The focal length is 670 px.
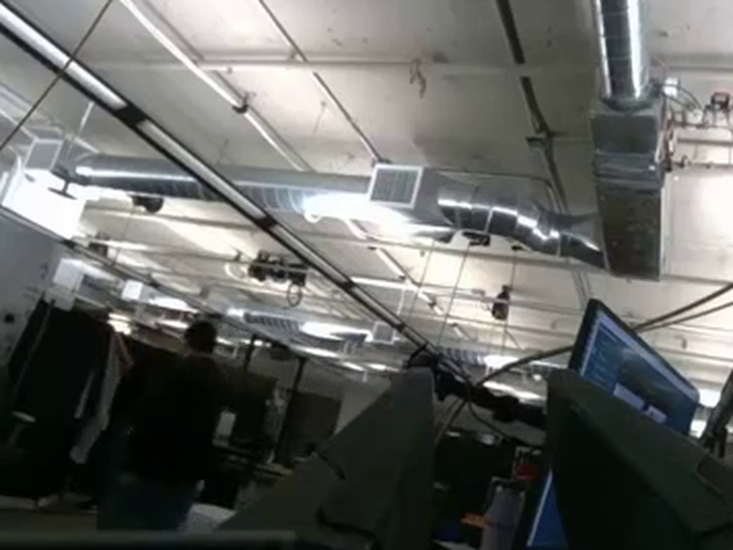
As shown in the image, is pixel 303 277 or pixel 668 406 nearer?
pixel 668 406

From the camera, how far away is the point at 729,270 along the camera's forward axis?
13.078ft

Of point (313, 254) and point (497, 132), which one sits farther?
point (313, 254)

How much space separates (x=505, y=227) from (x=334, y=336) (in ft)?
6.910

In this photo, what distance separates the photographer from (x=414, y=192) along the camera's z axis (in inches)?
157.79

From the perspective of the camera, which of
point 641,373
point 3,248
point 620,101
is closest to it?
point 641,373

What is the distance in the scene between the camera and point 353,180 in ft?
13.791

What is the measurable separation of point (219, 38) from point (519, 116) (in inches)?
62.74

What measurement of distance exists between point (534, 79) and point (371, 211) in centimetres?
141.2

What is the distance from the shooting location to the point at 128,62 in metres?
3.938

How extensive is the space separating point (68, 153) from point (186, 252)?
122.5 cm

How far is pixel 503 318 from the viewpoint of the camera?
5.370 metres

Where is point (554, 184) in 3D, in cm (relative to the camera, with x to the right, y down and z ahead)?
(113.0, -54.1, 390.3)

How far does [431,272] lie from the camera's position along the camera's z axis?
5.500 m

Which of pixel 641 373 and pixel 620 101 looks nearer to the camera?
pixel 641 373

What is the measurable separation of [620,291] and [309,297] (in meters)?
2.514

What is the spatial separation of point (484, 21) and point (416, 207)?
137.0cm

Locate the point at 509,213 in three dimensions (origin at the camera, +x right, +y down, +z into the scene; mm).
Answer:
(850, -364, 3880)

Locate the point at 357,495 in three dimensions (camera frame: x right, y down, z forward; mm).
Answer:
(-1, 22, 65)

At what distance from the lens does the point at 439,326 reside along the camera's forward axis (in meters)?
5.516

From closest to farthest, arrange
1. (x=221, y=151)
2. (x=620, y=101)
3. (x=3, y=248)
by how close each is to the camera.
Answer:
(x=620, y=101) → (x=221, y=151) → (x=3, y=248)

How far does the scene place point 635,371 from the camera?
1.246 metres

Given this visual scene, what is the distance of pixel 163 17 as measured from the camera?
3.474 m
